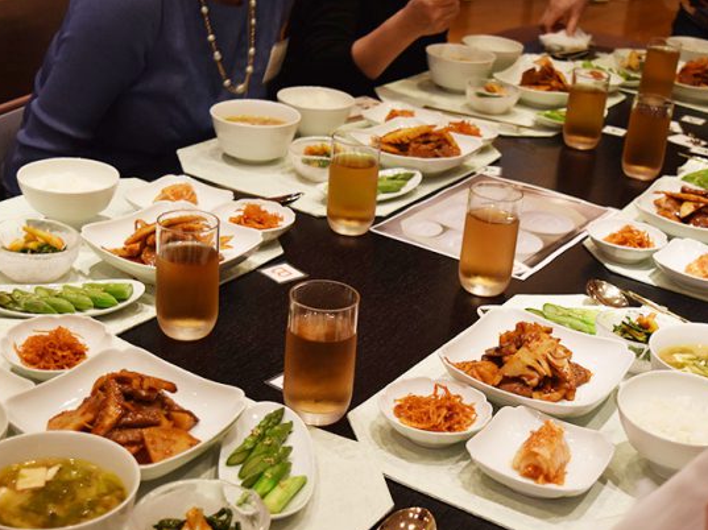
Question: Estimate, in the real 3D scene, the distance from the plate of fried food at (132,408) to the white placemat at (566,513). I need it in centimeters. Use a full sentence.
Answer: The 3D distance between the plate of fried food at (132,408) and the white placemat at (566,513) comes to 33.7 centimeters.

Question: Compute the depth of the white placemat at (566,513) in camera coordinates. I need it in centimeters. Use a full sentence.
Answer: The white placemat at (566,513) sits 110.1 centimeters from the camera.

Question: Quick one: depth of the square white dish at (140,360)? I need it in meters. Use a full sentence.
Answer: Measured from the camera, the square white dish at (140,360) is 1.164 meters away.

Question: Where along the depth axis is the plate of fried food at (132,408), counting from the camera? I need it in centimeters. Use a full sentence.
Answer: From where the picture was taken, the plate of fried food at (132,408) is about 109.3 centimeters away.

